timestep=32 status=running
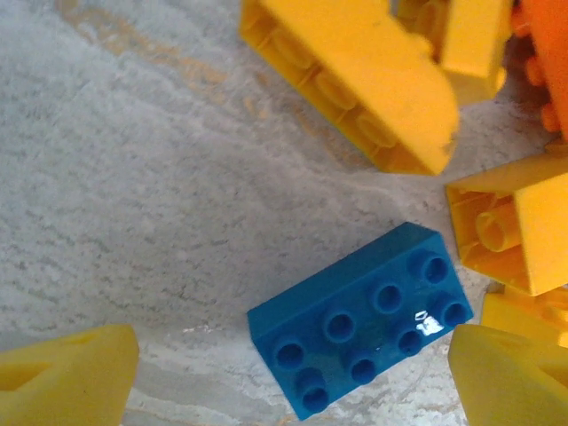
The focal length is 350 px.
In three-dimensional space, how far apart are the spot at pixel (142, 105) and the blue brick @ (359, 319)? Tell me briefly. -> Looks like 8.9 centimetres.
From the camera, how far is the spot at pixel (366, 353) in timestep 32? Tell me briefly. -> I'd say 10.0 centimetres.
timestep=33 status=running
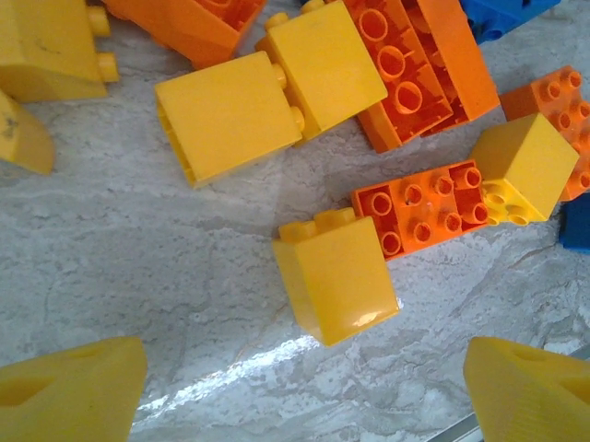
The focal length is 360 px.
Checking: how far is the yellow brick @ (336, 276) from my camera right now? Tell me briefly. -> Looks like 12.6 centimetres.
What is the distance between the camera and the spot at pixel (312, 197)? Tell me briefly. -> About 15.7 centimetres from the camera.
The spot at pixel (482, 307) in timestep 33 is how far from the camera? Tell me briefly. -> 18.8 centimetres from the camera.
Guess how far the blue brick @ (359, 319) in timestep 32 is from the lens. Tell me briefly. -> Estimated at 10.1 centimetres.
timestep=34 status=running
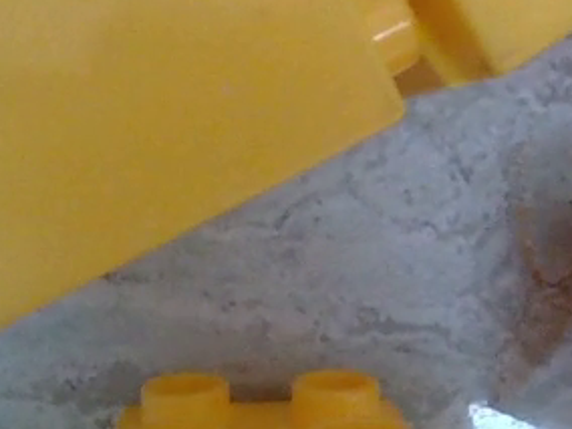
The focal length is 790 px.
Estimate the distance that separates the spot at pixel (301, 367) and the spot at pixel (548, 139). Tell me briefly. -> That's roughly 4.0 centimetres.
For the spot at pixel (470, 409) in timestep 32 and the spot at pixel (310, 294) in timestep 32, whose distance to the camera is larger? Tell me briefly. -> The spot at pixel (310, 294) in timestep 32 is the more distant one.
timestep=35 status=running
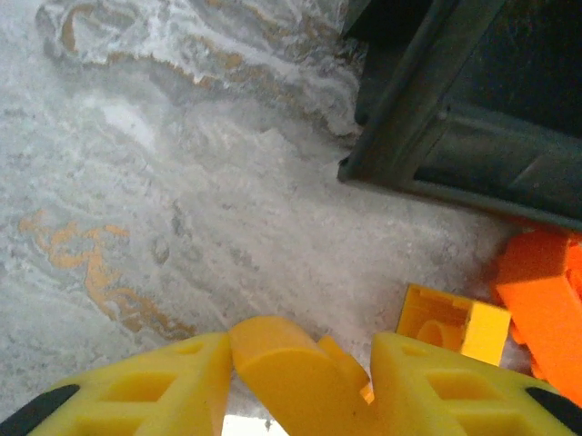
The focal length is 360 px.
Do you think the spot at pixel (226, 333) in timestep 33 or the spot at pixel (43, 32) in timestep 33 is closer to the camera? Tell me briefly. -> Pretty sure it's the spot at pixel (43, 32) in timestep 33.
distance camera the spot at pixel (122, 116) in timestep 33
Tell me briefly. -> Somewhere near 13.3 centimetres.
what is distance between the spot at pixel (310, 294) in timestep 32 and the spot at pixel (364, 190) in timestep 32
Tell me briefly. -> 3.9 centimetres
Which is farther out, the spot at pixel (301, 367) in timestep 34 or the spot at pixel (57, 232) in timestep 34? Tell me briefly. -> The spot at pixel (301, 367) in timestep 34, I'd say.
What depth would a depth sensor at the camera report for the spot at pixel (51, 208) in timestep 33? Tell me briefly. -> Its depth is about 12.5 centimetres.
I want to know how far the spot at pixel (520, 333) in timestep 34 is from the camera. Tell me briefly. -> Looks like 9.7 centimetres.
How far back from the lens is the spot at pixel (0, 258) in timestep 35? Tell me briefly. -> Close to 9.4 centimetres.
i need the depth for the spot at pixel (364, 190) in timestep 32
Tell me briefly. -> Looks like 11.7 centimetres.
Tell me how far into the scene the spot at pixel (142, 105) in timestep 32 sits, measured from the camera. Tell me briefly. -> I'd say 10.2 centimetres.
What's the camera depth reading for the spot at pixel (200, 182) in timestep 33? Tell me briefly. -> Approximately 12.2 centimetres.
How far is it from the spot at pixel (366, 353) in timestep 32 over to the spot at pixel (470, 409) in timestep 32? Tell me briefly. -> Looks like 2.8 centimetres.
